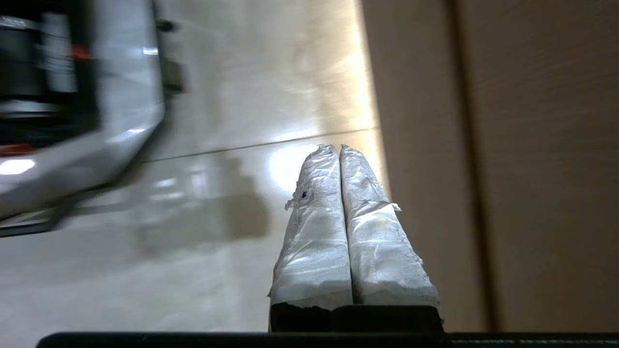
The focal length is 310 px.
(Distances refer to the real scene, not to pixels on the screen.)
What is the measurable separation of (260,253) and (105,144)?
434 mm

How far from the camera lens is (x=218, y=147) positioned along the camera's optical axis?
2.521 feet

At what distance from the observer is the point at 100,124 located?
20.97 inches

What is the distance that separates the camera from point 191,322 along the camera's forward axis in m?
0.799

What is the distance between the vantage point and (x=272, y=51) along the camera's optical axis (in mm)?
758

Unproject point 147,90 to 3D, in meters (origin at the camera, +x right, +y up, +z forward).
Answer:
(-0.273, 0.141, 0.523)

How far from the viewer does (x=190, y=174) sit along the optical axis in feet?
2.557

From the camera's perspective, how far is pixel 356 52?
2.576 feet

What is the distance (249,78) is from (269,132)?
0.451ft

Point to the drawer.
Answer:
(416, 96)

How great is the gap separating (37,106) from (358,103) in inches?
26.45

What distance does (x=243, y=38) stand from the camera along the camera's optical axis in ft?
2.456

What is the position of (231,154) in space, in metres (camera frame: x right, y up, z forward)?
(-0.195, 0.049, 0.771)

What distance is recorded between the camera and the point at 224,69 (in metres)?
0.746

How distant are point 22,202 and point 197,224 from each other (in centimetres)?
33.4

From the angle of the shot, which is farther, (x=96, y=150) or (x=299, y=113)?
(x=299, y=113)

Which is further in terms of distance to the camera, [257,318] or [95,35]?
[257,318]

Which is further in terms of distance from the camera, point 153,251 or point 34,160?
point 153,251
